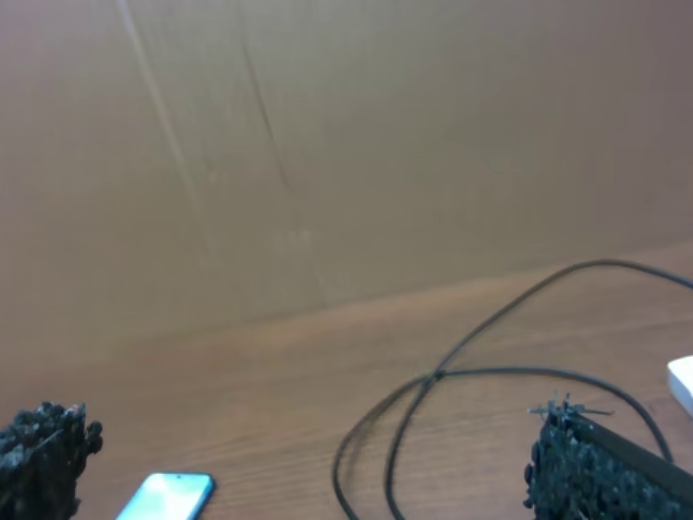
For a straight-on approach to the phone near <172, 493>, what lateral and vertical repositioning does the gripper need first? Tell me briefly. The offset is 0.124 m to the left and 0.281 m down.
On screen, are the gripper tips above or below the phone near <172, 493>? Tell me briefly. The gripper tips appear above the phone near <172, 493> in the photo.
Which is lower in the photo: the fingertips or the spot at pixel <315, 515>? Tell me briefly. In the photo, the spot at pixel <315, 515> appears lower than the fingertips.
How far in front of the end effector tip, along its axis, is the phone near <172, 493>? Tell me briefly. About 0.209 m.
